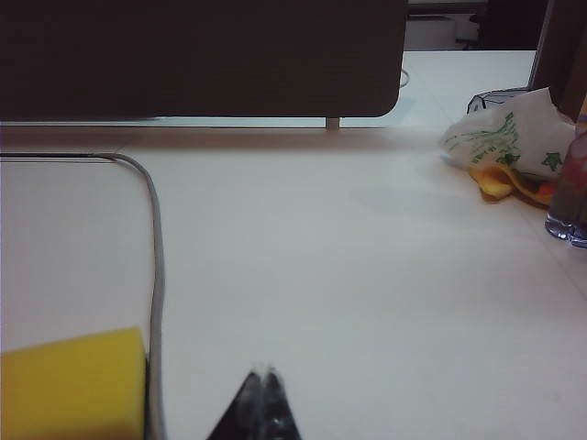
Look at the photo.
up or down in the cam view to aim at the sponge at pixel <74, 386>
It's down.
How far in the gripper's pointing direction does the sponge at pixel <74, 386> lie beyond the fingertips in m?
Estimated 0.086 m.
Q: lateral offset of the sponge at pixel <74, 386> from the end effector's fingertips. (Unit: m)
0.119 m to the left, roughly.
